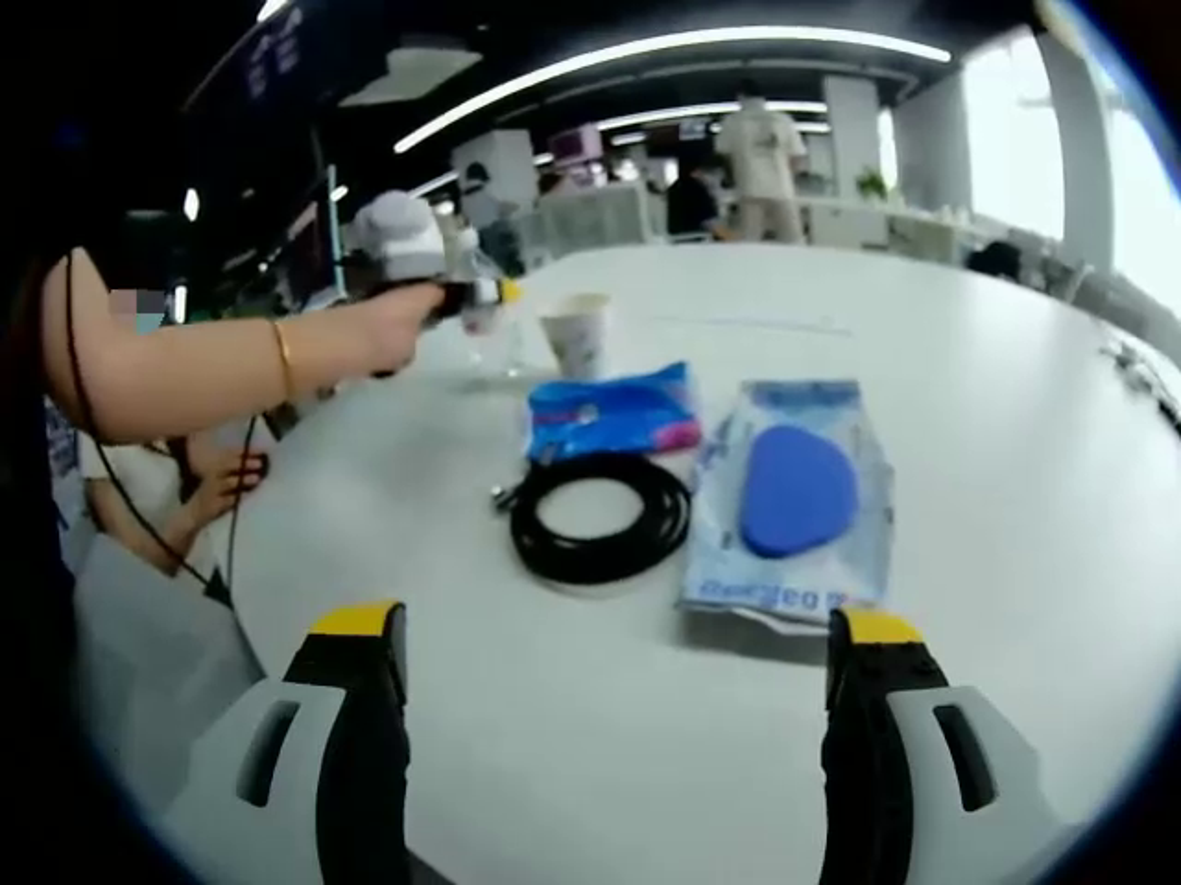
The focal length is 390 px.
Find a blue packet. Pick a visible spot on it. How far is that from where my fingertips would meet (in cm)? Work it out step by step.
Where the fingertips would meet: at (640, 600), depth ≈ 12.8 cm
Blue packet: at (613, 413), depth ≈ 30.8 cm
Ahead = object depth − fingertip depth = 30.8 − 12.8 = 18.0 cm
Right of the fingertips ≈ -0.7 cm
Down from the fingertips ≈ -7.6 cm
Straight-line distance = √(ahead² + right² + down²) = √(18.0² + (-0.7)² + (-7.6)²) = 19.6 cm
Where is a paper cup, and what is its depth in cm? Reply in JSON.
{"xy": [578, 332], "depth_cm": 34.0}
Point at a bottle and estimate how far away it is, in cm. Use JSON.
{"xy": [484, 305], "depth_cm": 33.1}
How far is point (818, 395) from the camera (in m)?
0.272
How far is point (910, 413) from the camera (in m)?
0.261
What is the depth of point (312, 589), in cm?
22.2
